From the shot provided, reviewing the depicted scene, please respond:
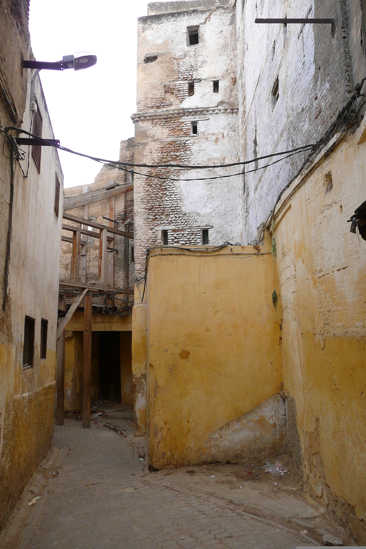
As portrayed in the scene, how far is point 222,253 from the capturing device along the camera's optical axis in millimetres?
6715

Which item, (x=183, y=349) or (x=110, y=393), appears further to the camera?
(x=110, y=393)

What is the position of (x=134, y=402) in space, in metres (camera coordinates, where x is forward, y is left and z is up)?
(9.90, 1.22, -3.19)

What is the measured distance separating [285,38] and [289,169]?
2312 mm

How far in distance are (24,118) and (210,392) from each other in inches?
190

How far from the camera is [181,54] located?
573 inches

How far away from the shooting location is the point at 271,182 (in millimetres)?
7660

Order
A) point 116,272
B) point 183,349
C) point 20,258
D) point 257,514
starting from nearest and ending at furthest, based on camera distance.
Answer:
point 257,514 < point 20,258 < point 183,349 < point 116,272

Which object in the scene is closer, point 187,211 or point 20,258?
point 20,258

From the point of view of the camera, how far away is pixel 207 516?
175 inches

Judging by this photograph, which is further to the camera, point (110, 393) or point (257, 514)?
point (110, 393)

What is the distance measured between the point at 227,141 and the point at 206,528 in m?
12.0

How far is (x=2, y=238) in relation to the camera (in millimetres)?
4492

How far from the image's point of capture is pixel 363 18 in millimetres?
3771

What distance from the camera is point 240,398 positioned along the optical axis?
625cm

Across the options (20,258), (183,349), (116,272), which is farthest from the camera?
(116,272)

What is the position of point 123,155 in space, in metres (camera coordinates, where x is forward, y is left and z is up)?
(18.38, 2.77, 5.51)

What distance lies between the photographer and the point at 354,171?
12.2 feet

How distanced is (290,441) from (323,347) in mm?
2062

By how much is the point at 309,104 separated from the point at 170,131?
935 centimetres

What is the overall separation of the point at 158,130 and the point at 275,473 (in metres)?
11.8

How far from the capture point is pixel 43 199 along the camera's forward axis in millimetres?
7312

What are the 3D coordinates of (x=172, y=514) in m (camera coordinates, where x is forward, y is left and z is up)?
(4.55, 0.12, -2.76)
